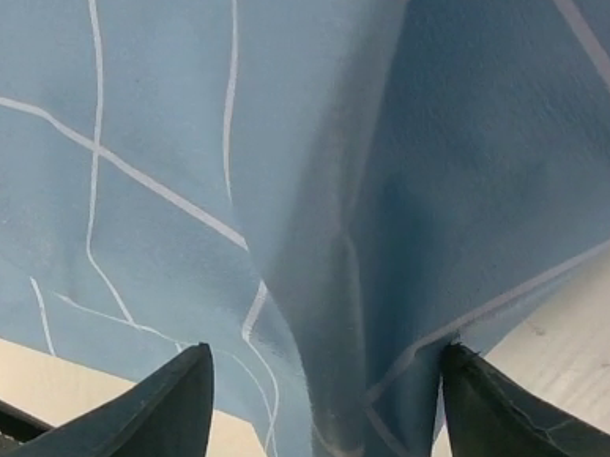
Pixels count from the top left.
What's the remaining forward stroke to the cloth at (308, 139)? Use a full sentence.
Answer:
Counting only the direction the gripper points, the cloth is ahead of the jaw tips by 4.3 cm.
Is the cloth on the gripper's line, within 2 cm? Write 1 for yes and 0 for no.
Answer:
0
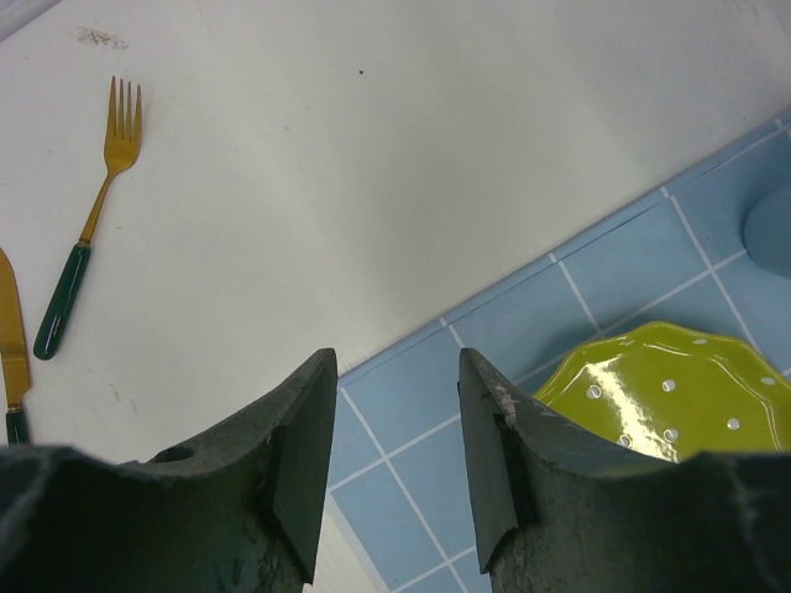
What's the remaining forward stroke to the fork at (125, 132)? Use a full sentence.
Answer:
Counting only the direction the gripper points, the fork is ahead of the jaw tips by 20.7 cm.
